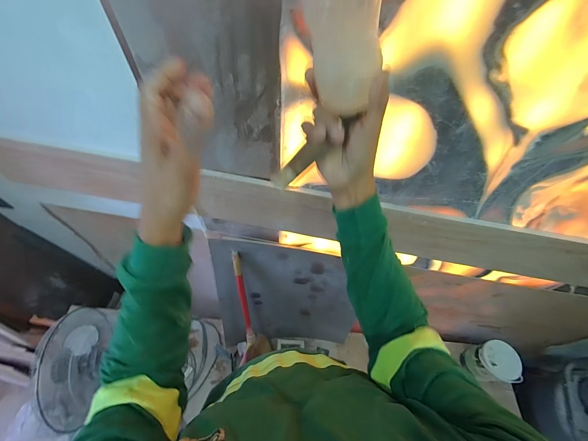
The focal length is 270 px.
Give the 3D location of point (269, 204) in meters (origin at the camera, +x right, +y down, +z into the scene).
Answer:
(-0.076, -0.050, 0.827)

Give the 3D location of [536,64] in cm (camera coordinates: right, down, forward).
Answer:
(36.8, -23.6, 40.9)

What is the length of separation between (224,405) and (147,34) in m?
0.581

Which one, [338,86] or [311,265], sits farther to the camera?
[311,265]

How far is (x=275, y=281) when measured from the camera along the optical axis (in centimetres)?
117.7

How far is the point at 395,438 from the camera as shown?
23.3cm

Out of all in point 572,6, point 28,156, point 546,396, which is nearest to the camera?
point 572,6

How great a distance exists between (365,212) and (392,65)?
25.3cm

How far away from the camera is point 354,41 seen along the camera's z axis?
0.883 ft

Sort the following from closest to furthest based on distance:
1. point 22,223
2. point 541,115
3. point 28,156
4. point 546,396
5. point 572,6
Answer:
point 572,6
point 541,115
point 28,156
point 22,223
point 546,396

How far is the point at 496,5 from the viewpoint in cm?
35.7

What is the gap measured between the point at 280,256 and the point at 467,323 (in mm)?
1067

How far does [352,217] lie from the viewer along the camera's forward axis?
1.257ft

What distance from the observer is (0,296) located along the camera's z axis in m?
1.385

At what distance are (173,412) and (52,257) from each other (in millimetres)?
1662

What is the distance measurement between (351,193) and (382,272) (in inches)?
4.85

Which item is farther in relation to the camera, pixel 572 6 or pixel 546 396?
pixel 546 396

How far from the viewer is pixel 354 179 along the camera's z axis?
360 mm

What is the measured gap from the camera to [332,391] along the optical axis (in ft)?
1.094

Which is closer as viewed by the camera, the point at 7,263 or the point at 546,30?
the point at 546,30

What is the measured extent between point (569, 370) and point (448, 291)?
39.05 inches

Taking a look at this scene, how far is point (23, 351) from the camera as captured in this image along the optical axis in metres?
1.394

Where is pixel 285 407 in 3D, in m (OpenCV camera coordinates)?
(-0.009, 0.209, 0.301)
